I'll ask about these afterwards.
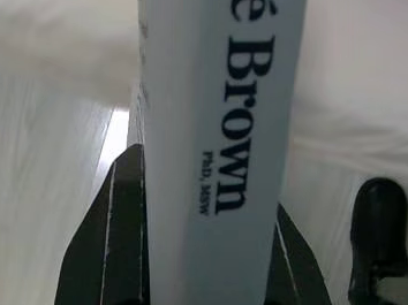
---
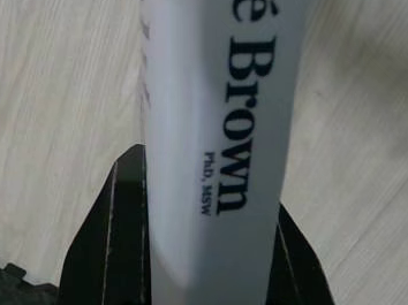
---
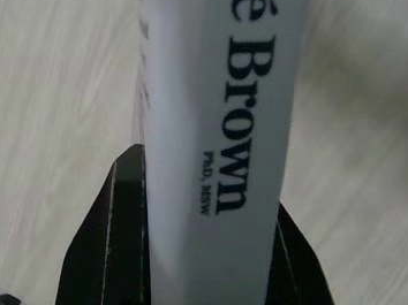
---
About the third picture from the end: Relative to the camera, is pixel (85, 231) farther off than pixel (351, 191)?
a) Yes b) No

b

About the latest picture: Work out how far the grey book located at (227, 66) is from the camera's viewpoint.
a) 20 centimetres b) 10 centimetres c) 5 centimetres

c

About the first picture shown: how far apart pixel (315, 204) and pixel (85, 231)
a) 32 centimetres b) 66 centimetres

b

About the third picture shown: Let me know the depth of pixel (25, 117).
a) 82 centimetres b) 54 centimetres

b

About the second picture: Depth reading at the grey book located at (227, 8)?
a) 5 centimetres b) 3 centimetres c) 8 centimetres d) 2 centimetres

a

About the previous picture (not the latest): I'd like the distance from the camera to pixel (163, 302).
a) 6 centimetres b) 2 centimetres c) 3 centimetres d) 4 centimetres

a

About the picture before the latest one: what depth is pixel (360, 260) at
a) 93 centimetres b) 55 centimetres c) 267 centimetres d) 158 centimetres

b

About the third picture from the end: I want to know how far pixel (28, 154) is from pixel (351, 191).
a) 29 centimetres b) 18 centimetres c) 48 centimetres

c

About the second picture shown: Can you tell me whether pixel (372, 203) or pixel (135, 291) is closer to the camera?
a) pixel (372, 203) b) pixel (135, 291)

b

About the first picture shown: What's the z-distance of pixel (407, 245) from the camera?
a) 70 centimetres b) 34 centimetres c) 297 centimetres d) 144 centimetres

a

